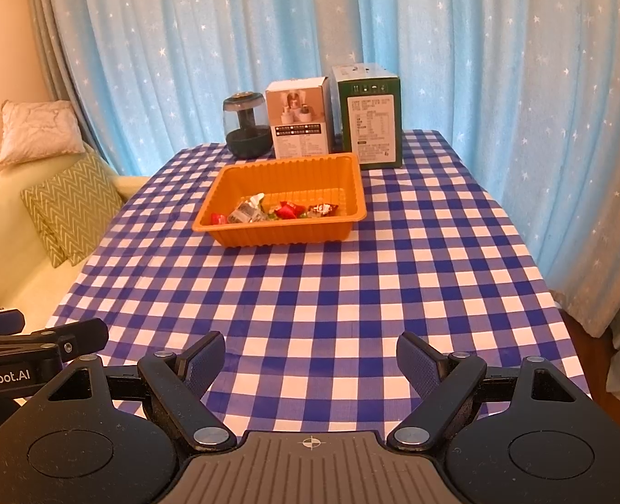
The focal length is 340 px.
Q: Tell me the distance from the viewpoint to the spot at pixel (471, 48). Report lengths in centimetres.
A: approximately 76.7 cm
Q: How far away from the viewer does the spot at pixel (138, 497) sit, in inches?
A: approximately 1.5 in
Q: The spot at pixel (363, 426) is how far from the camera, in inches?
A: approximately 12.2 in
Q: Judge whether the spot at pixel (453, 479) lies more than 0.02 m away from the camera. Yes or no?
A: yes
